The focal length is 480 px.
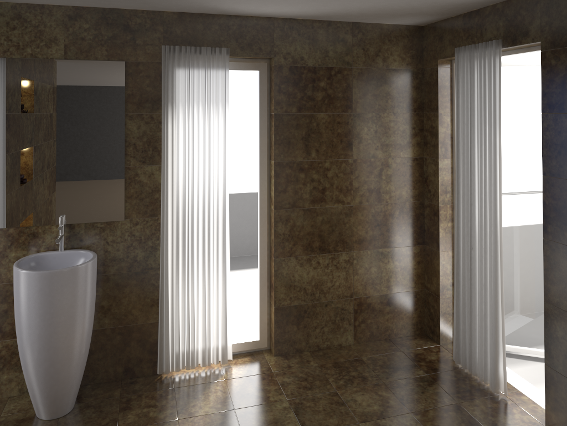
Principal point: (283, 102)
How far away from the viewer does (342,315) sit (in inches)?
145

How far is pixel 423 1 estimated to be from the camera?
10.1 ft

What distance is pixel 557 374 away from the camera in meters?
2.65

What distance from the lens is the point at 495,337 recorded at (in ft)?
9.93

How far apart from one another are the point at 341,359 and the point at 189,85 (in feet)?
7.41

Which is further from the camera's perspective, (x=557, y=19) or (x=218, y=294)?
(x=218, y=294)

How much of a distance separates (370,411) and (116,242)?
1.92m

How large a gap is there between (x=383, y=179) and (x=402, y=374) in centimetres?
135

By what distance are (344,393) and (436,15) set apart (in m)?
2.64

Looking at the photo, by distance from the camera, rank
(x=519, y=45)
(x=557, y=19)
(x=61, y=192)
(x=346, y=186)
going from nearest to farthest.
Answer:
(x=557, y=19)
(x=519, y=45)
(x=61, y=192)
(x=346, y=186)

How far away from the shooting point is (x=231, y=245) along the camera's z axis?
6.03 meters

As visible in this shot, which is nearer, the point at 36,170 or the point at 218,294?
the point at 36,170

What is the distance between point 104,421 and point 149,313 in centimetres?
65

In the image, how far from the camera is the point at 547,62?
2.72 meters

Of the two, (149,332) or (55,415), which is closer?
(55,415)

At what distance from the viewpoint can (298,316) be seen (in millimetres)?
3575

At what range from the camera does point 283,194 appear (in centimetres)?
356

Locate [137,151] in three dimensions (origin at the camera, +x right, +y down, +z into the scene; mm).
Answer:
(-1001, 334, 3270)

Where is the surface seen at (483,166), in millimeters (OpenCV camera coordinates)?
(1332, 425, 3186)

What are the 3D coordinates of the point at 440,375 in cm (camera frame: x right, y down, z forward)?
(107, 186, 326)

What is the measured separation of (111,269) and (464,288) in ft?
7.95

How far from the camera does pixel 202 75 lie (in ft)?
11.1

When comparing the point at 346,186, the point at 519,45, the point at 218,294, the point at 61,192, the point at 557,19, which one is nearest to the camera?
the point at 557,19
